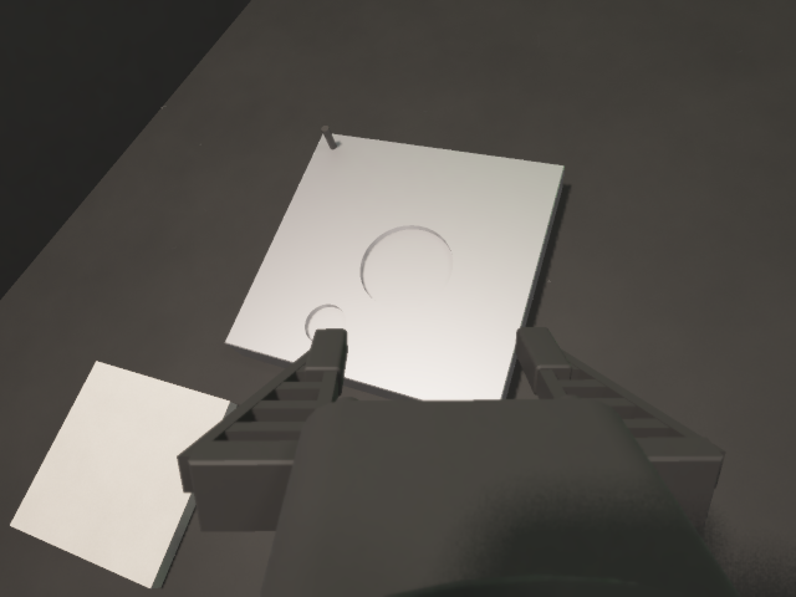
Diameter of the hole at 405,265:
46 mm
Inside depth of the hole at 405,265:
4 mm
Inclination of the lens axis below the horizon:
63 degrees
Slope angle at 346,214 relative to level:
0 degrees
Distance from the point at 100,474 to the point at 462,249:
206 mm
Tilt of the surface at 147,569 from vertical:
90 degrees
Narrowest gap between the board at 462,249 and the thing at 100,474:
24 mm
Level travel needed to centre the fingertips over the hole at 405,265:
80 mm
